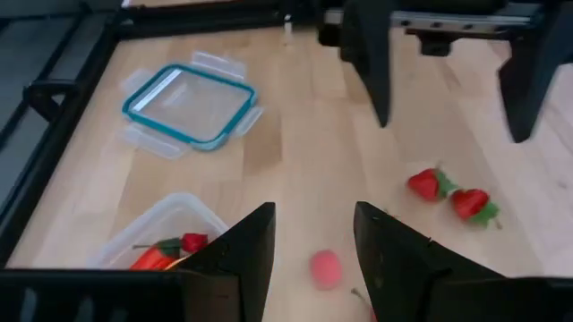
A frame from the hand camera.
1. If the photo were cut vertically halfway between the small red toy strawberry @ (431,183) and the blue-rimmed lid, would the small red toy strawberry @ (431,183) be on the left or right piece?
right
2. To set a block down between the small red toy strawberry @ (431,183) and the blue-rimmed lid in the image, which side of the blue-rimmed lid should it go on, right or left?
right
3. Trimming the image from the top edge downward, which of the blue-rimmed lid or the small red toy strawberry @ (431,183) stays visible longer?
the small red toy strawberry
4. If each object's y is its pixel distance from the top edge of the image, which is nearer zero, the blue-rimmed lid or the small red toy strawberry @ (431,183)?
the blue-rimmed lid
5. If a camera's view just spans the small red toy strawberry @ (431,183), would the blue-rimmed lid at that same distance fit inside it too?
no
